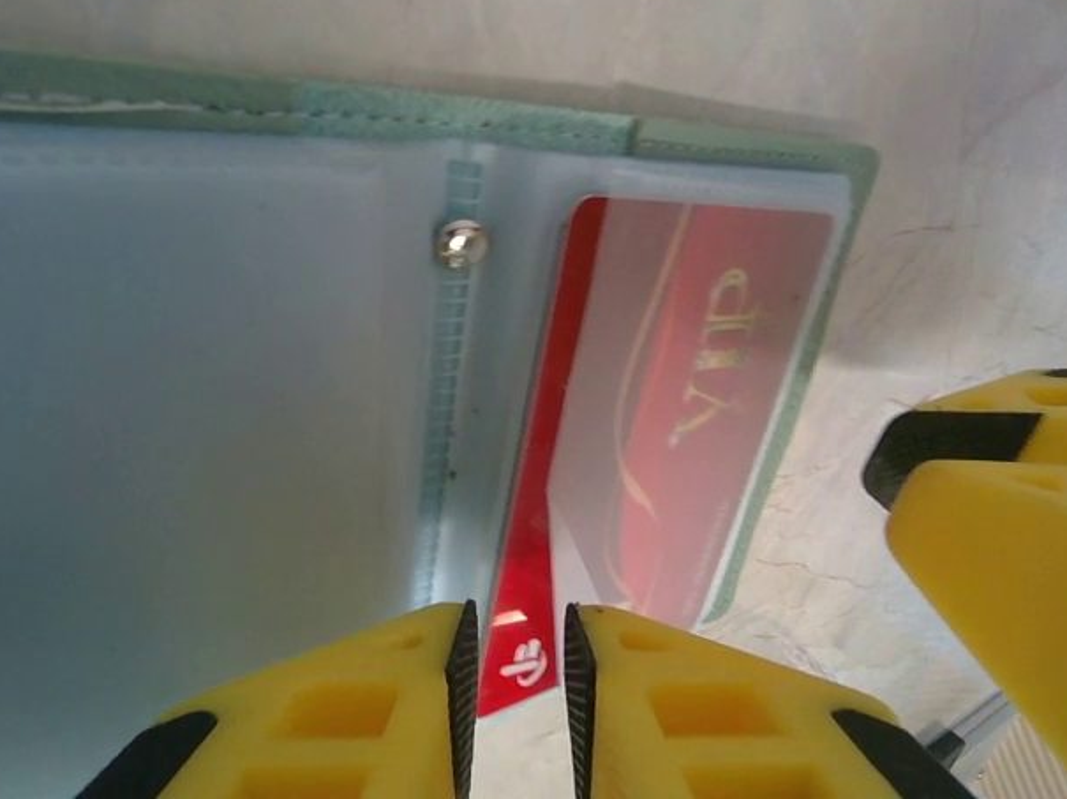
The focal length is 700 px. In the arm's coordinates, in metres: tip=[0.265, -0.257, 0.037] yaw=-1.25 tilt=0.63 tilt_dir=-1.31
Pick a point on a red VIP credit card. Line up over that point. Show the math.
Red VIP credit card: at (688, 392)
Going straight down, the gripper lands at: (474, 587)
Offset right in the picture ~ 0.038 m
Offset up in the picture ~ 0.021 m
Picture right, in the arm's axes = (cos(yaw), sin(yaw)) = (cos(-1.25), sin(-1.25)) = (0.315, -0.949)
Picture up, in the arm's axes = (-sin(yaw), cos(yaw)) = (0.949, 0.315)
Move = offset right * picture right + offset up * picture up = 0.038 * (0.315, -0.949) + 0.021 * (0.949, 0.315) = (0.032, -0.029) m
Target = tip + move = (0.265, -0.257) + (0.032, -0.029) = (0.297, -0.286) m
Distance to move = sqrt(0.032**2 + (-0.029)**2) = 0.043 m
Lined up before moving (within 0.02 m)? 0.043 >= 0.02, so no
